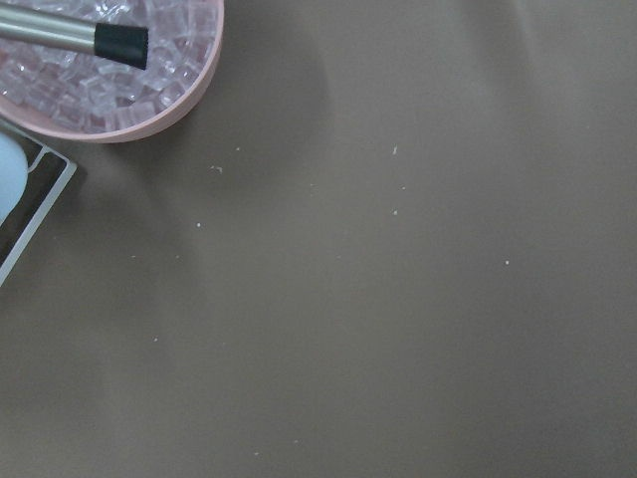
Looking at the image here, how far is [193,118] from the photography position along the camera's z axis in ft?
1.258

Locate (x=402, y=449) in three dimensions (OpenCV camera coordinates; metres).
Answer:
(0.070, 0.174, 0.387)

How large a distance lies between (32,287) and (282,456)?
247mm

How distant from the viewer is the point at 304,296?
0.385 m

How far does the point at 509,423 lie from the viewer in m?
0.391

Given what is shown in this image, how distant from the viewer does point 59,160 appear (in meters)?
0.376

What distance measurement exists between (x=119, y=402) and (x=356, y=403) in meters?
0.194

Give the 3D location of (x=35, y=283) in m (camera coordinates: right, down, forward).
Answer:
(-0.231, 0.034, 0.377)

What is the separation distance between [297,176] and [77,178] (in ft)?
0.591

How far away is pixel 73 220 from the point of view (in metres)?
0.379

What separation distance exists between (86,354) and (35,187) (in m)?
0.141

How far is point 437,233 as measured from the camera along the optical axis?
15.36 inches

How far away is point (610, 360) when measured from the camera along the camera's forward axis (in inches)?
15.52

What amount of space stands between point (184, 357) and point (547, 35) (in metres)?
0.410

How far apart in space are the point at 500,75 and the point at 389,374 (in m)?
0.270

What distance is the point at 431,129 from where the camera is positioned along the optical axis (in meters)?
0.391

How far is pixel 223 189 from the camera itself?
38.4 centimetres

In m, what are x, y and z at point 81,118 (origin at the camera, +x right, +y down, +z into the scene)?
(-0.171, -0.089, 0.333)
